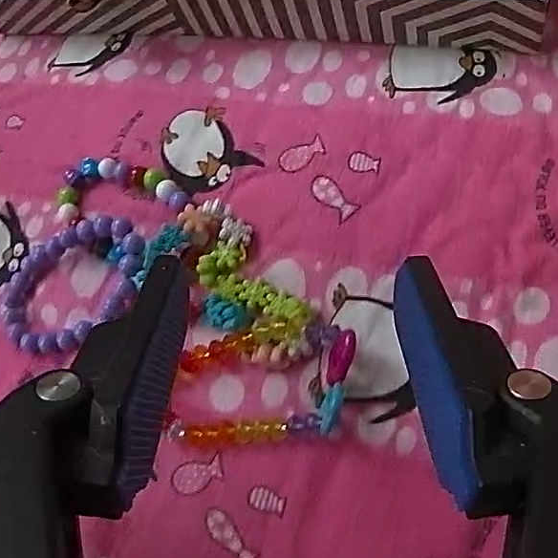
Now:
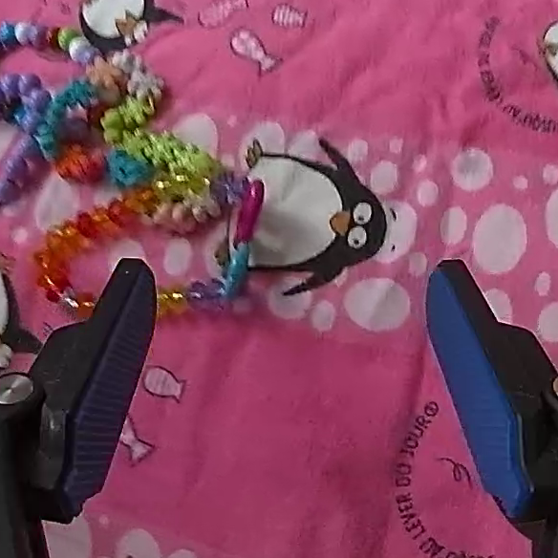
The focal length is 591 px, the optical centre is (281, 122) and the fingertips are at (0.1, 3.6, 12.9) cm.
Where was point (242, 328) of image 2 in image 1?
[335, 452]
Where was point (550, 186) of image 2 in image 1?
out of view
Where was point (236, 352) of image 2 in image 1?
[330, 473]
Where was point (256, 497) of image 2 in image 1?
out of view
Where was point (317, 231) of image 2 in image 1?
[398, 366]
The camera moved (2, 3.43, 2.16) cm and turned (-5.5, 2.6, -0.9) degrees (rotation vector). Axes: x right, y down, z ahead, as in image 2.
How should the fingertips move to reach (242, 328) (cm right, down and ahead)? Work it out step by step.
Same point in image 1: (335, 452)
Lens distortion: too large to triangulate
Depth ≈ 16.8 cm
Right of the camera ≈ -1.2 cm
Down from the camera ≈ 6.1 cm
From the fingertips = (right, down, depth) - fingertips = (-1.2, 6.1, 16.8) - (0.1, 3.6, 12.9) = (-1.3, 2.5, 3.9) cm
Between the fingers? no
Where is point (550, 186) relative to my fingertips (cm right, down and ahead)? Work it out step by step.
Same point in image 1: out of view, so can't triangulate
Depth ≈ 17.3 cm
Right of the camera ≈ 8.6 cm
Down from the camera ≈ 2.0 cm
From the fingertips = (right, down, depth) - fingertips = (8.6, 2.0, 17.3) - (0.1, 3.6, 12.9) = (8.5, -1.6, 4.4) cm
Between the fingers? no
